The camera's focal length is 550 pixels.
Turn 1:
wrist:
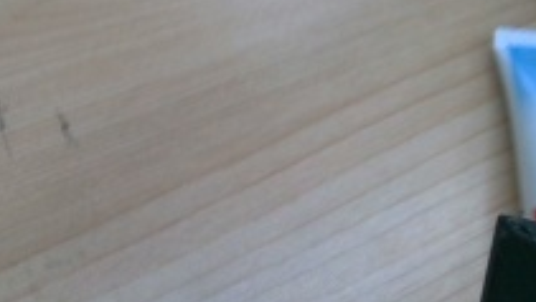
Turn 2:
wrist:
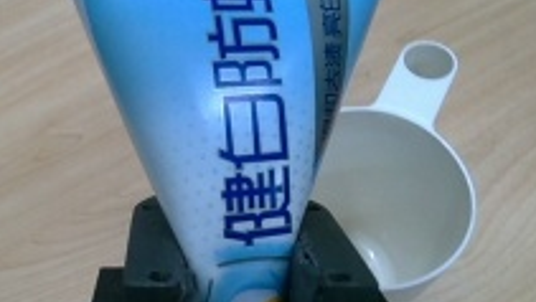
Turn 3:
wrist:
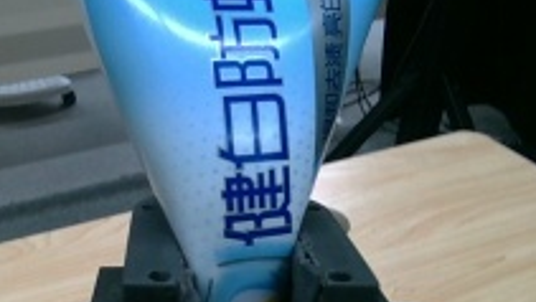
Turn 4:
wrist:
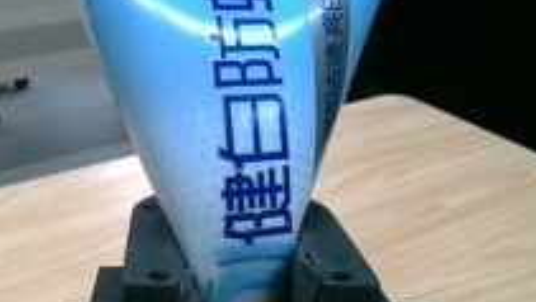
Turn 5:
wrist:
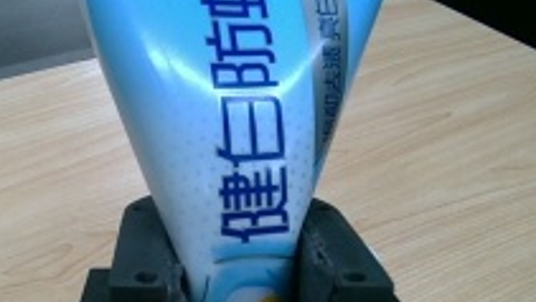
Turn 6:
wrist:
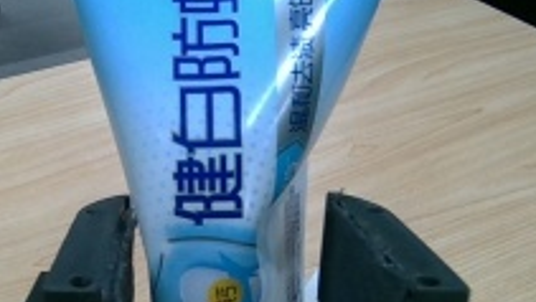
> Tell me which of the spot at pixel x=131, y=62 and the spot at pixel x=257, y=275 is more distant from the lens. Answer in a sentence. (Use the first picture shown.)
My answer is the spot at pixel x=131, y=62.
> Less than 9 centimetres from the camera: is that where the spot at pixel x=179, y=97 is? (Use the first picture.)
no
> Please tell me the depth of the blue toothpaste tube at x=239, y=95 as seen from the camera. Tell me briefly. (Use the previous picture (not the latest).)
Approximately 8.2 centimetres.
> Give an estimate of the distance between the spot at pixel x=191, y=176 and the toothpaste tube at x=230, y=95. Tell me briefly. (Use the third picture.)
Approximately 1.3 centimetres.
